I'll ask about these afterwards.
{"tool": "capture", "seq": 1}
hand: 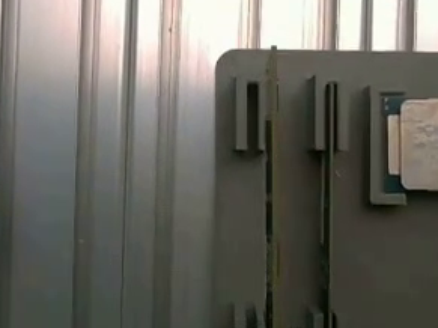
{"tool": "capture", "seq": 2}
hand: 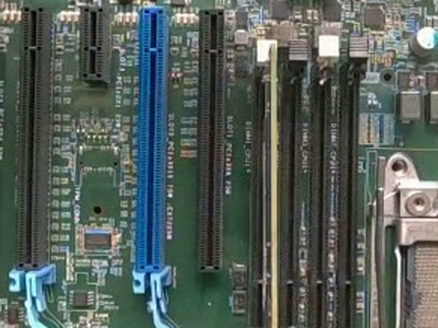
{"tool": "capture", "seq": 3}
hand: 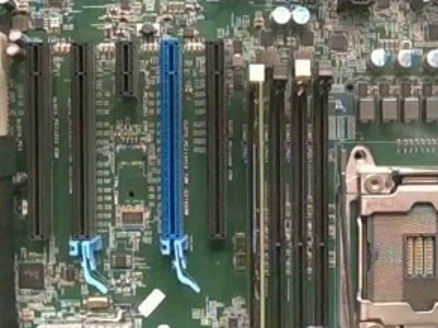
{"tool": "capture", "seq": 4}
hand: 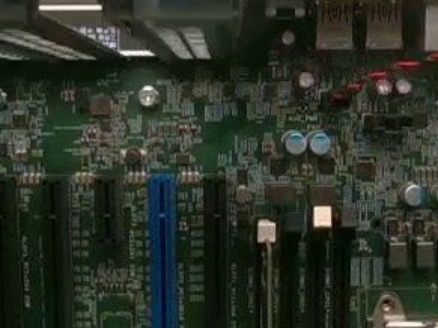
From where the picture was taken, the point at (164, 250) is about 9 inches away.
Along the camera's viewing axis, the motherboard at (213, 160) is 9 inches out.
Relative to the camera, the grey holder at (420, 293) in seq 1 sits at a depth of 11 inches.
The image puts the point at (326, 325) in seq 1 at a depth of 11 inches.
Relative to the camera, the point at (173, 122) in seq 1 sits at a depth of 12 inches.
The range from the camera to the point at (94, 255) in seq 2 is 8 inches.
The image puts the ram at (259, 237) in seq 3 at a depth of 10 inches.
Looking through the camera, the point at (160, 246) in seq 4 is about 9 inches away.
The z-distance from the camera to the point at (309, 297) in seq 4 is 9 inches.
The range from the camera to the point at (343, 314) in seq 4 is 9 inches.
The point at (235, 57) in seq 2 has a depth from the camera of 8 inches.
